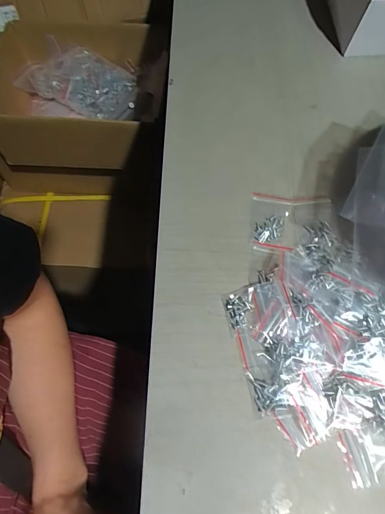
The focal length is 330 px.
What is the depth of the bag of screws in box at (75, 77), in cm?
79.4
